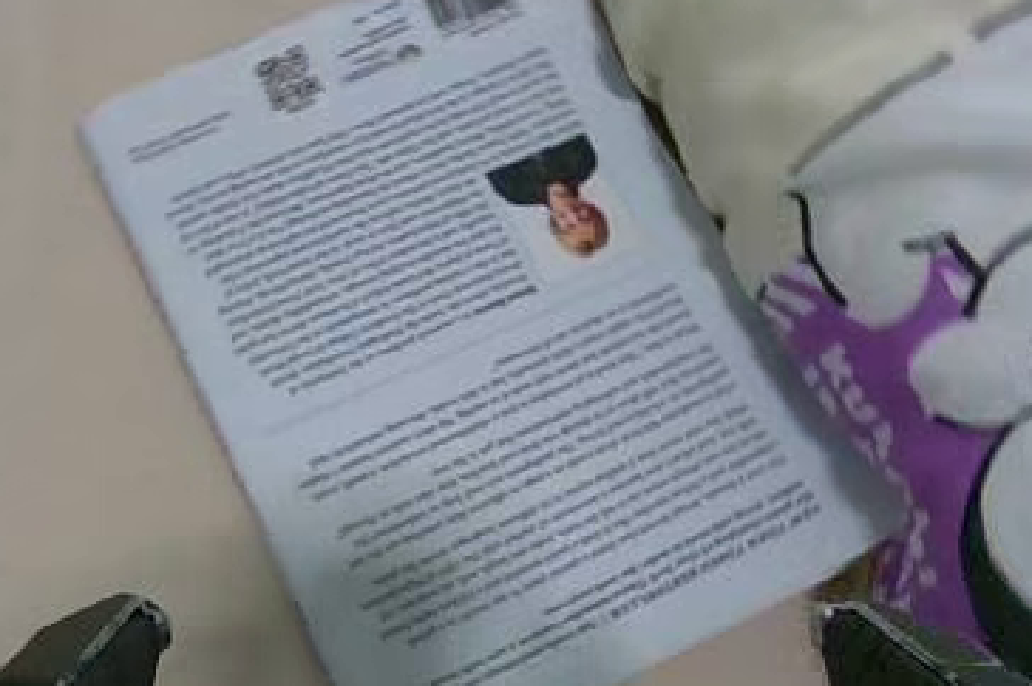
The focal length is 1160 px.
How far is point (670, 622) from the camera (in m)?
0.28
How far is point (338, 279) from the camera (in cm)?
29.8
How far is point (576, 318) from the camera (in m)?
0.30
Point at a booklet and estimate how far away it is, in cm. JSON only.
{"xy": [531, 449], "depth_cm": 28.8}
